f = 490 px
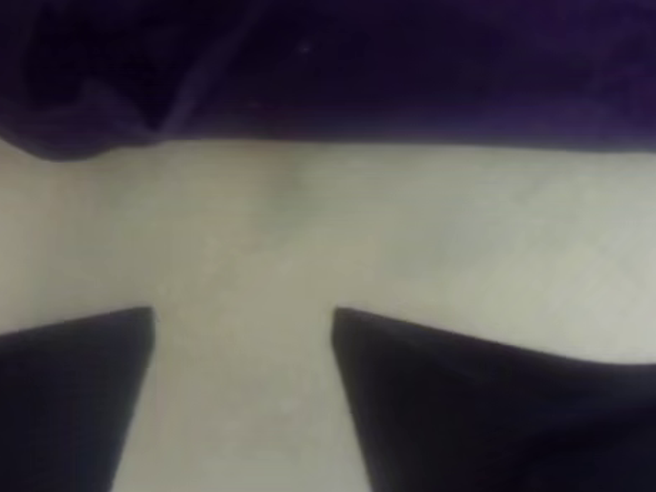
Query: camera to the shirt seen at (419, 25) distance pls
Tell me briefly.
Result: Estimated at 135 millimetres.
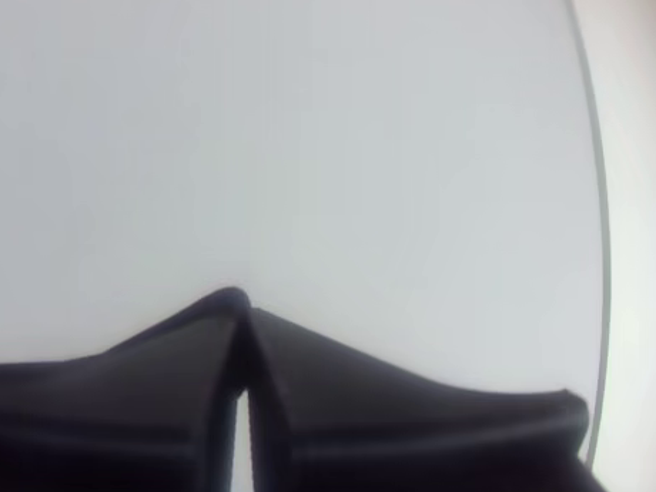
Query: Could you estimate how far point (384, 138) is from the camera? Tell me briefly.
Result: I'd estimate 499 millimetres.
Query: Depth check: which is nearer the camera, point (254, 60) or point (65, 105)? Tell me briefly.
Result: The nearer one is point (65, 105).
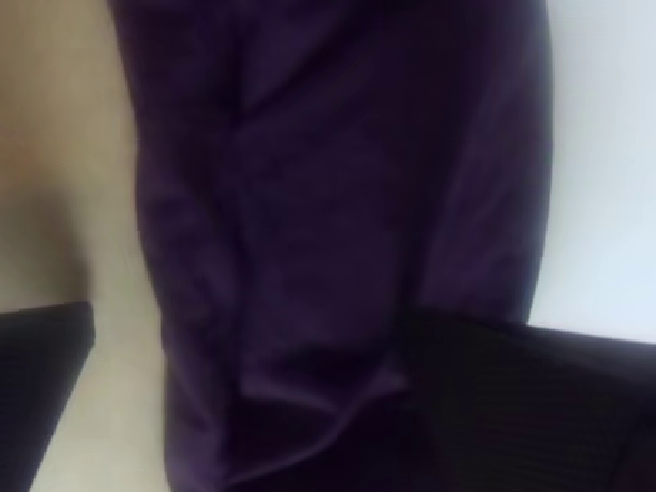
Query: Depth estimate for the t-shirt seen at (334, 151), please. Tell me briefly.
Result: Maybe 110 millimetres.
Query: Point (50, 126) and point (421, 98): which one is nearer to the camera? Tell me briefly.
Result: Point (50, 126).
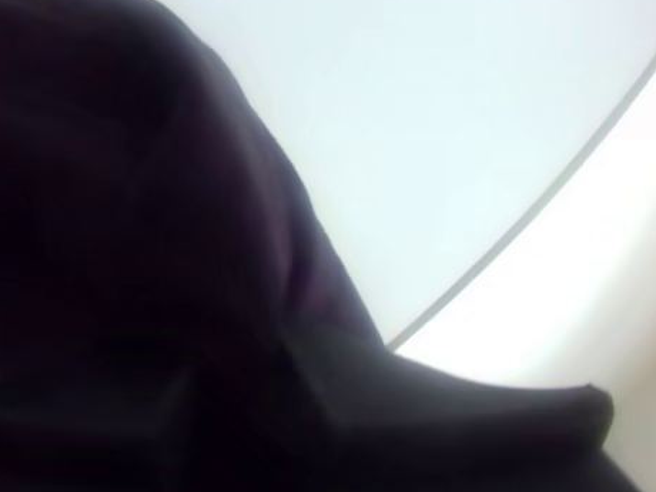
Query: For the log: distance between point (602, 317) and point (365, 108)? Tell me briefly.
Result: Looks like 685 millimetres.
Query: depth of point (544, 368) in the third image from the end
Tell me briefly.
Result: Estimated at 605 millimetres.
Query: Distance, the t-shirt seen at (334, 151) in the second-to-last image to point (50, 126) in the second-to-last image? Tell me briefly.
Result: ~66 millimetres
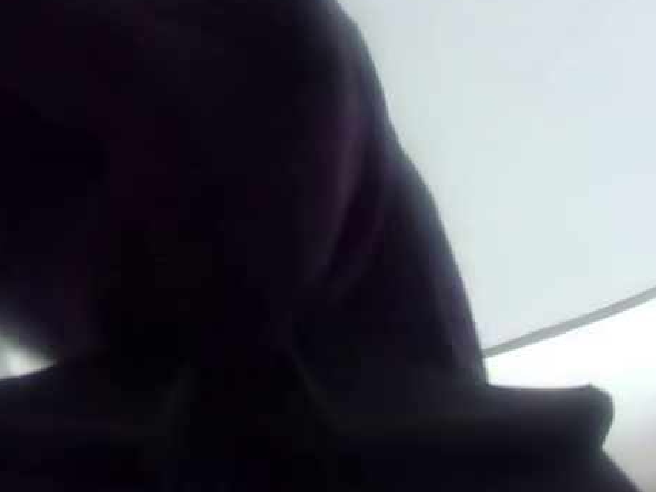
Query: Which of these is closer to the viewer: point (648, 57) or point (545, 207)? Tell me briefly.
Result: I'd say point (648, 57).
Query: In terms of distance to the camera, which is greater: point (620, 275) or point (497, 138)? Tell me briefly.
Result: Point (620, 275).
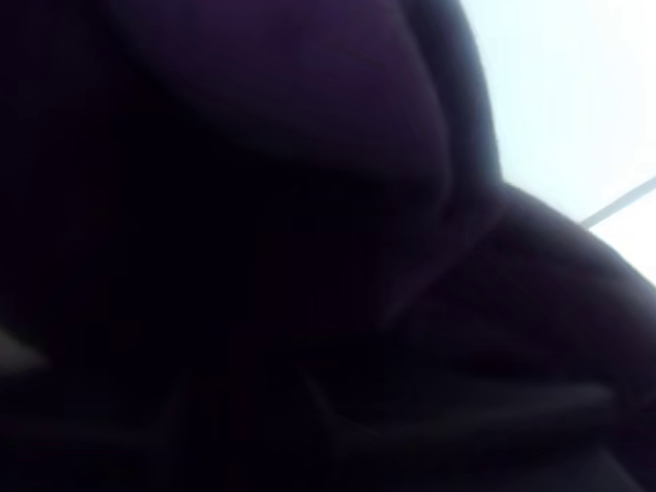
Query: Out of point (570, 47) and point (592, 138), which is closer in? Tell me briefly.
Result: Going with point (570, 47).
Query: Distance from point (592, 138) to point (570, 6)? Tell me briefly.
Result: Approximately 163 millimetres.
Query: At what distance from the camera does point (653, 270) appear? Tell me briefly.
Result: Depth: 649 millimetres.
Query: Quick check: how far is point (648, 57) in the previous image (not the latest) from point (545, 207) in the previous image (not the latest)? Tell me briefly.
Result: Estimated: 207 millimetres.
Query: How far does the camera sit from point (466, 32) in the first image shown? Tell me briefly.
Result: I'd say 134 millimetres.
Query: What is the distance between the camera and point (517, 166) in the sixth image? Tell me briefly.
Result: Close to 514 millimetres.
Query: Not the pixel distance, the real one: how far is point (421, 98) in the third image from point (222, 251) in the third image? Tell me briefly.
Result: approx 60 millimetres
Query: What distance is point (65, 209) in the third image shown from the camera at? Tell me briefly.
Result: Depth: 102 millimetres.
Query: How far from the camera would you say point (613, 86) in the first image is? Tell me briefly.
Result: Its depth is about 128 millimetres.
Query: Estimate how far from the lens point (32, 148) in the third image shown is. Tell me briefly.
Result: I'd estimate 93 millimetres.
